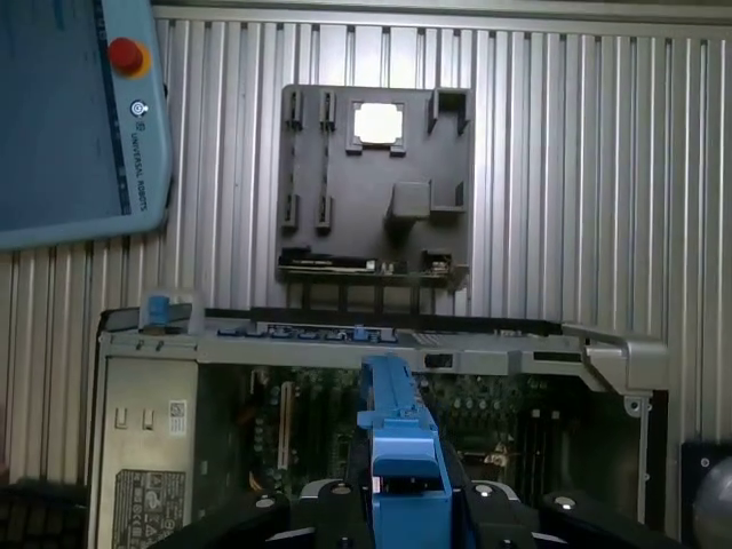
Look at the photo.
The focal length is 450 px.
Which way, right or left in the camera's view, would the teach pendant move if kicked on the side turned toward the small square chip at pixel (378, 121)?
Left
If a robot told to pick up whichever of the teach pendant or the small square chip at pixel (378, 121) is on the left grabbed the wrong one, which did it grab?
The small square chip
